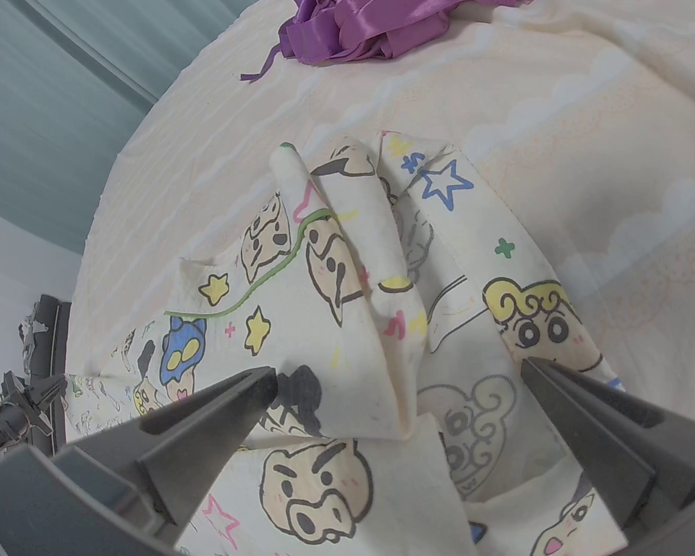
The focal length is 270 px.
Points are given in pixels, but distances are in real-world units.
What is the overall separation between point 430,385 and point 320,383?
40 mm

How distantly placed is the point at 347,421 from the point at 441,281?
62 mm

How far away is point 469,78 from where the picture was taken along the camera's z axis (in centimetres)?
11.4

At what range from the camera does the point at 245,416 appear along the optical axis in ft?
0.271

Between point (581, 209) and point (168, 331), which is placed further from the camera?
point (168, 331)

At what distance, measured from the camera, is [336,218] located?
0.107 metres

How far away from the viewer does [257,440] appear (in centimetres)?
12.8

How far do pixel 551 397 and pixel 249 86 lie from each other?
15.60 inches

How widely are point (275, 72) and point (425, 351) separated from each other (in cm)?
31.8

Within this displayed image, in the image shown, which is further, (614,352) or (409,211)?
(409,211)

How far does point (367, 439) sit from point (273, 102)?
270 mm

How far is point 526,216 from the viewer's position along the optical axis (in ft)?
0.292

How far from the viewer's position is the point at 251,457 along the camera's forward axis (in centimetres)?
11.0

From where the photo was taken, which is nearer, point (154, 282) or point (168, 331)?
point (168, 331)

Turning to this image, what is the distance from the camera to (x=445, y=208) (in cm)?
11.0

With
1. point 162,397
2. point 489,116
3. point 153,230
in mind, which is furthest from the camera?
point 153,230

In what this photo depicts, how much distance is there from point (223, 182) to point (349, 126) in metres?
0.134

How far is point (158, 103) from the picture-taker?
2.771ft

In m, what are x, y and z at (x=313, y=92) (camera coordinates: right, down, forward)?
(-0.033, -0.149, 0.189)

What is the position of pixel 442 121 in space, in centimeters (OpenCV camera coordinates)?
(4.8, -8.1, 11.9)

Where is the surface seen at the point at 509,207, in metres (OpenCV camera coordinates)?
(0.065, -0.027, 0.094)

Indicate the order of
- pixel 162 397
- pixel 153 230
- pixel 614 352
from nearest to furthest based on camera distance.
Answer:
pixel 614 352 < pixel 162 397 < pixel 153 230

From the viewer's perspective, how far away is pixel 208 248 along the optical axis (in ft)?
0.676
